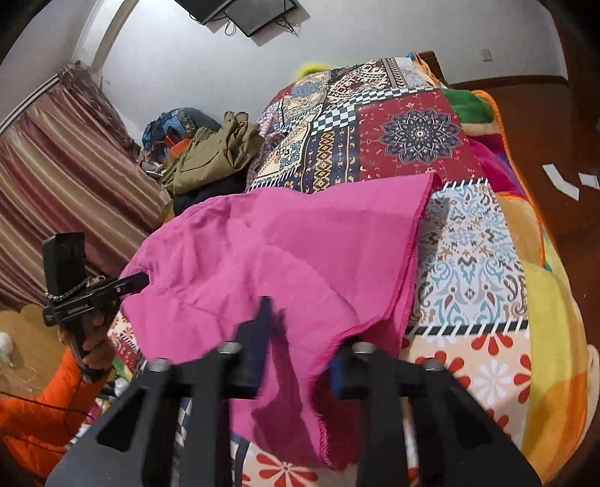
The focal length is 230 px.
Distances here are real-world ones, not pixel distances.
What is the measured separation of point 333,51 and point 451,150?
1431mm

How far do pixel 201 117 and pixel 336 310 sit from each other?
6.423 feet

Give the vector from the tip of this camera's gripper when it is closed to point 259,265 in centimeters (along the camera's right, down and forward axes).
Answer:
(-2.8, -2.3, 5.1)

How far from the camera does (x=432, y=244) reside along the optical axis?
16.9 centimetres

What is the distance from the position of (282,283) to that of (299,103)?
2.200 feet

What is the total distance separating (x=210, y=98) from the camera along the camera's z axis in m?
1.492

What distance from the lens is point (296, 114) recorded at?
62.0 centimetres

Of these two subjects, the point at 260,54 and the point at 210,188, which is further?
the point at 260,54

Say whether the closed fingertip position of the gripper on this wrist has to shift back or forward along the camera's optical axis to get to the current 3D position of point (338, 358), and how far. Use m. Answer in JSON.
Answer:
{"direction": "back", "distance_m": 0.046}

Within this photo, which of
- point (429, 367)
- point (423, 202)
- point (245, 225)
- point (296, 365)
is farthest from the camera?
point (245, 225)

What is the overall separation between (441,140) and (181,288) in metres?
0.350

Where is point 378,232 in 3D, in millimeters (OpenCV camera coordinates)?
(62, -12, 162)

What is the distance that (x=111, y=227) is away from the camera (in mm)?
1402

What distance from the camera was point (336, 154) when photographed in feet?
1.039

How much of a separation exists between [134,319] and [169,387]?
0.154m

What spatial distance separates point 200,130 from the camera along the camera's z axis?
542mm

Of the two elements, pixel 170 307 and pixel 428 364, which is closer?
pixel 428 364

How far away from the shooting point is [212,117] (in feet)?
5.379

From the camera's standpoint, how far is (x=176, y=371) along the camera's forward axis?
69 mm

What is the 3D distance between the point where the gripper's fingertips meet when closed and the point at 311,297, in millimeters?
21

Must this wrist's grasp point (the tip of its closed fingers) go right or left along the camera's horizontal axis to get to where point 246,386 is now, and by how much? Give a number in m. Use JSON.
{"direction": "left", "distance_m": 0.017}

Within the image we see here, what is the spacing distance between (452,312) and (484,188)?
14.0 centimetres

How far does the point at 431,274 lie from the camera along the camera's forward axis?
6.10 inches

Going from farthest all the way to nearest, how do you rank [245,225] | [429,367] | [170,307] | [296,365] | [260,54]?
[260,54], [245,225], [170,307], [296,365], [429,367]

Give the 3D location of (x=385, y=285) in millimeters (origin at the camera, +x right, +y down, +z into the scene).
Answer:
(62, 25, 147)

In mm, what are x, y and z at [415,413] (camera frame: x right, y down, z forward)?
(44, 60, 59)

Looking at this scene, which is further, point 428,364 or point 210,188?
point 210,188
